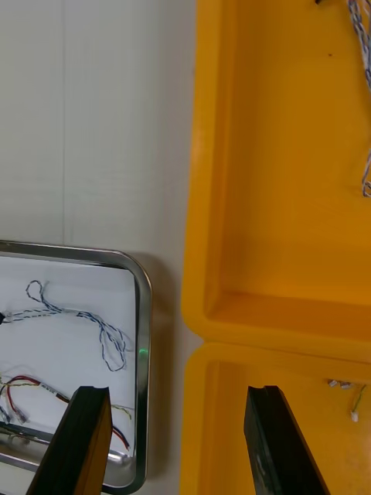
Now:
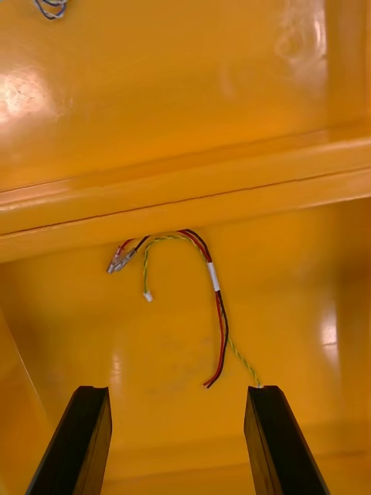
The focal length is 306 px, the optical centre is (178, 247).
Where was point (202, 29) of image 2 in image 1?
out of view
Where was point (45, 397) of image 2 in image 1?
[216, 466]
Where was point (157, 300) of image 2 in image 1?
[359, 421]
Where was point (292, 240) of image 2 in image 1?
out of view
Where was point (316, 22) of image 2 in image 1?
out of view
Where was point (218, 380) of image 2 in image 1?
out of view
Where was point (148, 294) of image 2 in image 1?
[355, 414]
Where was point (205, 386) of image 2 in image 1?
out of view
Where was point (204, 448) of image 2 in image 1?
out of view
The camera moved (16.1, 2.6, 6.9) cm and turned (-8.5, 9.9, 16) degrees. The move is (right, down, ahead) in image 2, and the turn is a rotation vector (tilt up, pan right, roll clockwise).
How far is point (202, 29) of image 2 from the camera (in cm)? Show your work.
In image 1: out of view, so can't triangulate
Depth ~ 18.6 cm
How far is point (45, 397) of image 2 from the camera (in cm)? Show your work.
In image 1: (216, 466)
Lens distortion: small
Corrected for the turn = (216, 466) rotated by (8.5, -9.9, -16) degrees = (209, 391)
Disparity in x = 209 - 45 = 164 px
Pixels from centre = 209 - 178 = 31 px
Depth = (focal length * move right - pixels from centre * move ahead) / disparity = (306 * 16.1 - 31 * 6.9) / 164 = (4926.6 - 213.9) / 164 = 4712.7 / 164 = 28.7 cm
